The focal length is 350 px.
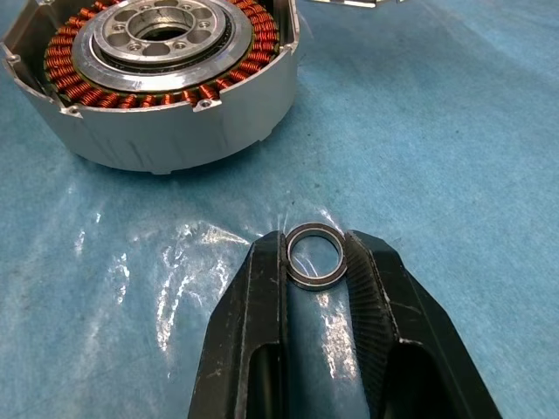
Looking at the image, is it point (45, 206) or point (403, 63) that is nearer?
point (45, 206)

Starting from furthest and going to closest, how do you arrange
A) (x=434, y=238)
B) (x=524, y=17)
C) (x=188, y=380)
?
(x=524, y=17), (x=434, y=238), (x=188, y=380)

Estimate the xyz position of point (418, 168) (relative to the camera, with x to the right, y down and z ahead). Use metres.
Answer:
(0.051, -0.015, 0.120)

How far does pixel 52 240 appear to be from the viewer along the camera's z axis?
10.7 cm

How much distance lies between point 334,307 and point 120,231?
0.069m

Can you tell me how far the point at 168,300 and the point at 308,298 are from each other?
39 mm

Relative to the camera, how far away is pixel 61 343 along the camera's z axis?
0.296ft

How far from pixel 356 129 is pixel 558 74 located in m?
0.100

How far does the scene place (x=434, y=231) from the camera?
0.351 ft

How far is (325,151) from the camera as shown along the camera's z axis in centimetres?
12.4

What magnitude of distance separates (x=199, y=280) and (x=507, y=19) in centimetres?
19.7

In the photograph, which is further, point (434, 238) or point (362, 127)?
point (362, 127)

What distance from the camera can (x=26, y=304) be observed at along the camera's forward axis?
96mm

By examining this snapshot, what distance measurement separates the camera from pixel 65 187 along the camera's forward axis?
0.117 m

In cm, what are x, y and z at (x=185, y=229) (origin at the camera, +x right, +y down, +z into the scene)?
(-2.8, 0.6, 10.8)

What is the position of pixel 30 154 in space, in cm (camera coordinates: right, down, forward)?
(-9.0, -2.1, 12.5)

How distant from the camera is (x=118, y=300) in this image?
96mm

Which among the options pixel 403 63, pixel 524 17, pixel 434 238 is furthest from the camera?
pixel 524 17

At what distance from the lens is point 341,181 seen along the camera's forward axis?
0.117m

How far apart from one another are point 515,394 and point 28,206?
151mm

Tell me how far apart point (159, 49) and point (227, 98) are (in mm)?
36

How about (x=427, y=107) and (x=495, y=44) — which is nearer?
(x=427, y=107)

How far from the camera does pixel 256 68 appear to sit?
10.8cm
